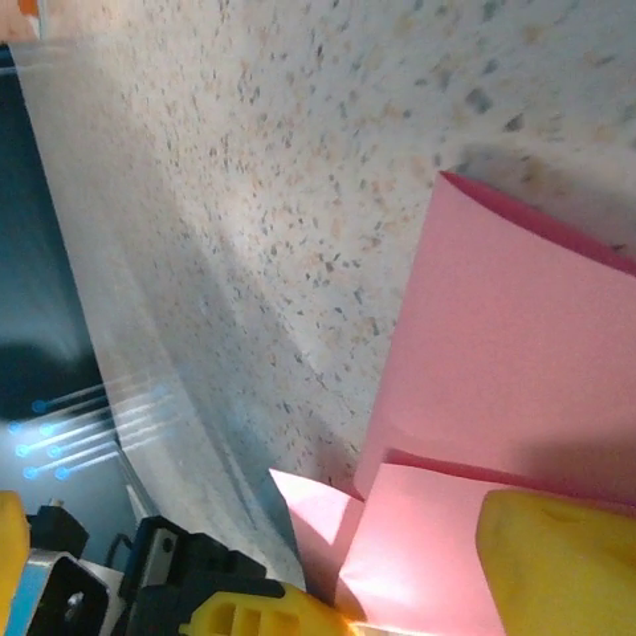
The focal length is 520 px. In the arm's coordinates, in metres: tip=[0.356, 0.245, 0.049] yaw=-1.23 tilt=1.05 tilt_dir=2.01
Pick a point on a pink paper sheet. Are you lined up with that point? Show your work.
Pink paper sheet: at (525, 378)
Going straight down, the gripper lands at: (439, 425)
Offset right in the picture: about 0.015 m
Offset up in the picture: about 0.022 m
Picture right, in the arm's axes = (cos(yaw), sin(yaw)) = (cos(-1.23), sin(-1.23)) = (0.334, -0.942)
Picture up, in the arm's axes = (-sin(yaw), cos(yaw)) = (0.942, 0.334)
Move = offset right * picture right + offset up * picture up = 0.015 * (0.334, -0.942) + 0.022 * (0.942, 0.334) = (0.026, -0.007) m
New position = tip + move = (0.356, 0.245) + (0.026, -0.007) = (0.382, 0.238) m
Distance to move = sqrt(0.026^2 + (-0.007)^2) = 0.027 m
Lined up (within 0.02 m)? 0.027 >= 0.02, so no
